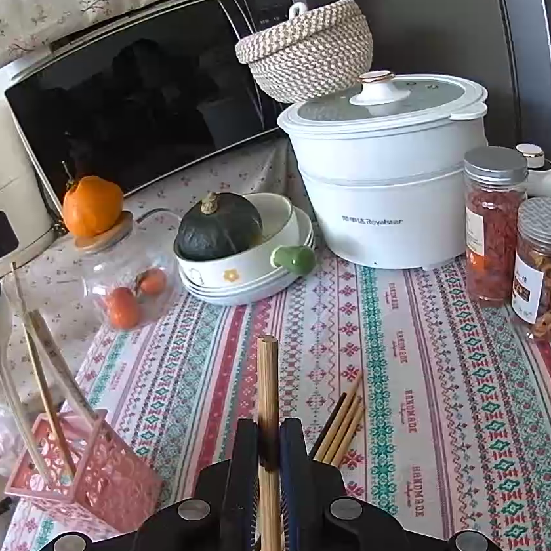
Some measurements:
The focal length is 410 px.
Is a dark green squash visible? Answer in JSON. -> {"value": true}
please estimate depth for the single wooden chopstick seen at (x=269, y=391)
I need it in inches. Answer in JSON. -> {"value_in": 5.1}
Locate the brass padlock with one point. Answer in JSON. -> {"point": null}
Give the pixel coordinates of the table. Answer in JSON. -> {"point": [452, 391]}
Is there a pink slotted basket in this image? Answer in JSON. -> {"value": true}
